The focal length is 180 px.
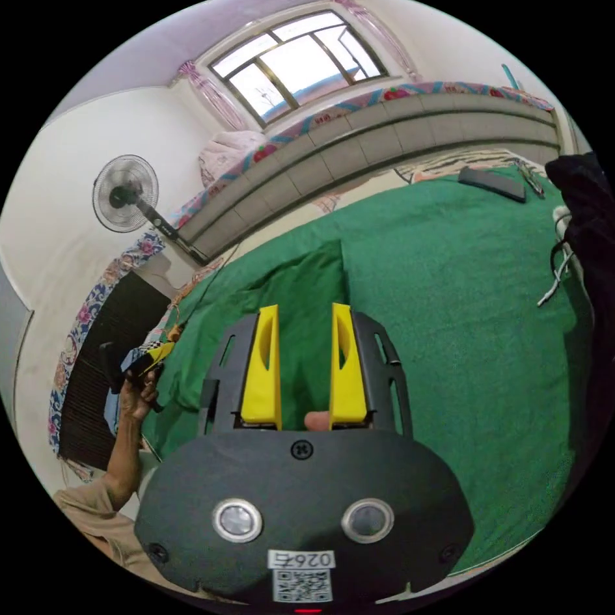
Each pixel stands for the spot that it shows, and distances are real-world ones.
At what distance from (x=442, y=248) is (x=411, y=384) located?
12.61 inches

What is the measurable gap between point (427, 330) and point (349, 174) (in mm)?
1630

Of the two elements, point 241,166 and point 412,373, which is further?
point 241,166

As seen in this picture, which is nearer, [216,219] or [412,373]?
[412,373]

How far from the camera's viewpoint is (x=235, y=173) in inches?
54.53

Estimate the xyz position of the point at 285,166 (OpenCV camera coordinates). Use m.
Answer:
(-0.196, -1.251, 1.344)

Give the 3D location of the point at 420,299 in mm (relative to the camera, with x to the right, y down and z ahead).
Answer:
(227, -16, 330)

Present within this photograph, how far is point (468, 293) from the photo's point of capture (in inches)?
10.78

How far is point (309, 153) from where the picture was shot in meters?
1.244

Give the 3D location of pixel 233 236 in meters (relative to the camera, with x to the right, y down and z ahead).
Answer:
(-0.840, -0.804, 1.893)

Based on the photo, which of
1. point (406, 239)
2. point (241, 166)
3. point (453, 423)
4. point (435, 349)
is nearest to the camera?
point (453, 423)

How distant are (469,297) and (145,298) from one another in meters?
2.318

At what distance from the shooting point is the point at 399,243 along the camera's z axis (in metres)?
0.431

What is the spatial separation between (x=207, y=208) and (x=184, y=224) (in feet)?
1.303

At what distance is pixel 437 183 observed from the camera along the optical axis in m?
0.517

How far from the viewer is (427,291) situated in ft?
1.070

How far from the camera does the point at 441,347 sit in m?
0.266

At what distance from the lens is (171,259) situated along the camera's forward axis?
185.8 centimetres

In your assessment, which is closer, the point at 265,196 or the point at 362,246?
the point at 362,246

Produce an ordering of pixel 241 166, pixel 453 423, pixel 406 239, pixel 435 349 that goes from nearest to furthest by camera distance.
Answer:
1. pixel 453 423
2. pixel 435 349
3. pixel 406 239
4. pixel 241 166

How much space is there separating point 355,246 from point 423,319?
11.99 inches

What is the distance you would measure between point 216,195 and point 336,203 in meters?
1.423

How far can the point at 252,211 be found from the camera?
1.676m
